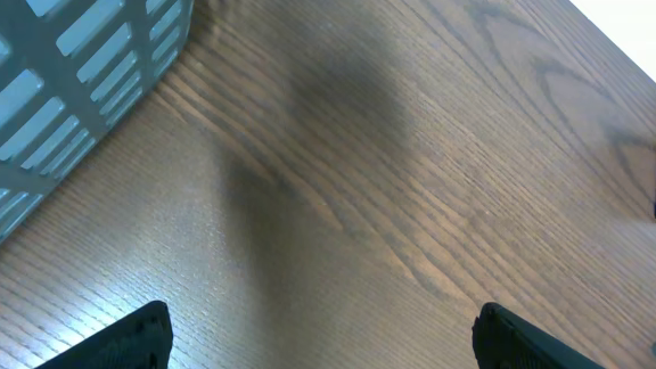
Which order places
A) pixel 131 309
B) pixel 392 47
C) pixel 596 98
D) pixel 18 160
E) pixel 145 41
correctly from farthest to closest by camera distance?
pixel 596 98 → pixel 392 47 → pixel 131 309 → pixel 145 41 → pixel 18 160

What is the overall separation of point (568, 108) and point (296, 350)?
0.352 meters

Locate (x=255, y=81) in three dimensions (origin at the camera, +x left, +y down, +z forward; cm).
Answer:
(5.4, -7.7, 27.7)

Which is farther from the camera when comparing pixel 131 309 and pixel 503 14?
pixel 503 14

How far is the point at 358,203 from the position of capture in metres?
0.287

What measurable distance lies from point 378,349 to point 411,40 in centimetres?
25.9

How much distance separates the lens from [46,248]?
0.216 metres

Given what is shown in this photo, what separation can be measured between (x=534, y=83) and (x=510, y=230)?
0.500 ft

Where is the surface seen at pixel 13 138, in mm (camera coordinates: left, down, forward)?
(100, -15, 114)

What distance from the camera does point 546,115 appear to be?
36.7 centimetres

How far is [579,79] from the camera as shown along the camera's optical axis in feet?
1.285

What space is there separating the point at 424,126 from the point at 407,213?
0.254 feet

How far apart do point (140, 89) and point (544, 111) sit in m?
0.359

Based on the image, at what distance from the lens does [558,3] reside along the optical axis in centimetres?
40.1

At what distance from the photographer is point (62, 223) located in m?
0.221

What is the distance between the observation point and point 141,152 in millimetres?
243

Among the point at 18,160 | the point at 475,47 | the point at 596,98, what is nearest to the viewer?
the point at 18,160

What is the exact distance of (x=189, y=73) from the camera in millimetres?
262

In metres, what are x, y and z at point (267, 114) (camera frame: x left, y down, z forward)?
(0.045, -0.052, 0.276)

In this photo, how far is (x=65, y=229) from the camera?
22.1cm

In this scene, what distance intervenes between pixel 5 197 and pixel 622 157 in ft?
1.660

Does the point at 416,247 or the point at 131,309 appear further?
the point at 416,247

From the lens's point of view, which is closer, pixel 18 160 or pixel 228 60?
pixel 18 160
